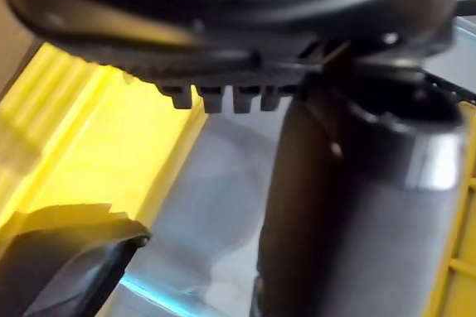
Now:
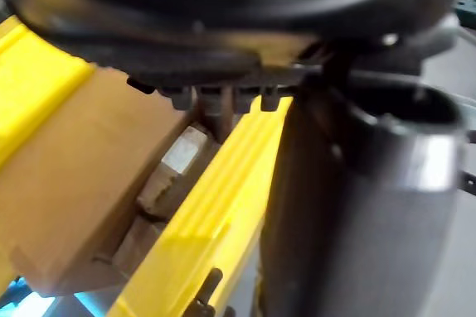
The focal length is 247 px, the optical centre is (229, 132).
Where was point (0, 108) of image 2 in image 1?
out of view
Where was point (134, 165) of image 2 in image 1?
[7, 57]
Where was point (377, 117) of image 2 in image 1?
on the gripper
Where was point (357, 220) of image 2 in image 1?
on the gripper
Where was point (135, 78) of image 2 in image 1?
on the gripper
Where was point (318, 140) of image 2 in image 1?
on the gripper
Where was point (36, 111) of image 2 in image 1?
out of view
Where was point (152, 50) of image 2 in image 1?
on the gripper
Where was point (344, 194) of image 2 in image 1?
on the gripper
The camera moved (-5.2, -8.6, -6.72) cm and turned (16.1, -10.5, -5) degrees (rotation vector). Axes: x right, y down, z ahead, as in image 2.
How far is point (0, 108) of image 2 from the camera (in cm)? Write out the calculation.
Same point in image 1: out of view, so can't triangulate
Depth: about 49.1 cm
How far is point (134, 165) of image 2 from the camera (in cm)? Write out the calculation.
Same point in image 1: (7, 57)
Lens distortion: small
Without the rotation = (7, 57) rotated by (-16.1, 10.5, 5) degrees = (89, 119)
Shift in y = 119 - 165 = -46 px
Pixels from centre = 119 - 132 = -13 px
Depth = (focal length * move down - pixels from centre * move ahead) / shift = (247 * (-8.6) - (-13) * (-6.72)) / (-46) = (-2124.2 - 87.36) / (-46) = -2211.56 / (-46) = 48.1 cm
